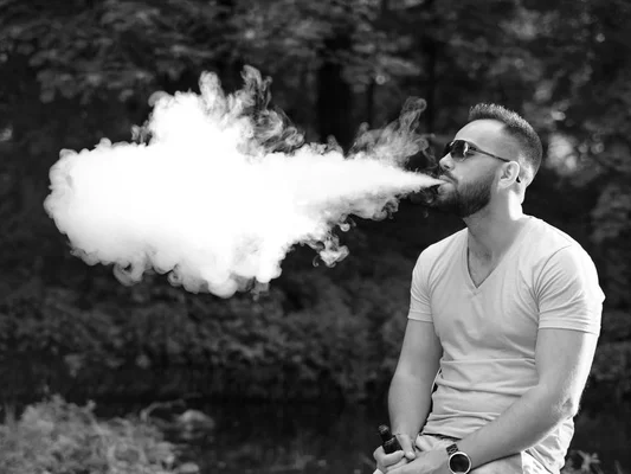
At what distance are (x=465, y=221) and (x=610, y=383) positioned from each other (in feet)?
27.9

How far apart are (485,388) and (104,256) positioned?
1512 millimetres

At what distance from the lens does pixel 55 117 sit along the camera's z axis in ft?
33.5

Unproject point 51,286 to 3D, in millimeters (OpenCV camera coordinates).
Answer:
(-3000, 558, 11096)

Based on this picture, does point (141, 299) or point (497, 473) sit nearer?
point (497, 473)

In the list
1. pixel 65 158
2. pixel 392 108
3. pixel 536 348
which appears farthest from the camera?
pixel 392 108

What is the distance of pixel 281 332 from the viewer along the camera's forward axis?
35.1ft

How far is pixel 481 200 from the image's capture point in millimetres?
3125

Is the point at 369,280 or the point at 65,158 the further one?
the point at 369,280

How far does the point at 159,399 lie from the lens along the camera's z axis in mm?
10314

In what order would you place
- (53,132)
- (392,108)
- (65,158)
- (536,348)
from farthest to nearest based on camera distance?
(392,108) > (53,132) > (65,158) > (536,348)

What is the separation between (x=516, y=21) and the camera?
1237 centimetres

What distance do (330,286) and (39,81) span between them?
401 centimetres

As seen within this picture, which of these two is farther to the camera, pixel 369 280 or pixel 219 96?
pixel 369 280

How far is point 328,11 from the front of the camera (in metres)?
9.17

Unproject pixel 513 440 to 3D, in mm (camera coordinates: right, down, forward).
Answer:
(577, 593, 2849)

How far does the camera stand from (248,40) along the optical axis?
29.3 feet

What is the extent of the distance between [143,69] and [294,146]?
4479 mm

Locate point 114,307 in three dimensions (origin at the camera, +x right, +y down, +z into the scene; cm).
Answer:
(-220, 77, 1067)

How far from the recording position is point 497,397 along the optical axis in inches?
117

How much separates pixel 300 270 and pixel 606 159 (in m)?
3.61

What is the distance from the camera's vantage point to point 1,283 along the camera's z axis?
35.5ft

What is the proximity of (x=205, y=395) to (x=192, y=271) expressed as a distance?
7238 millimetres
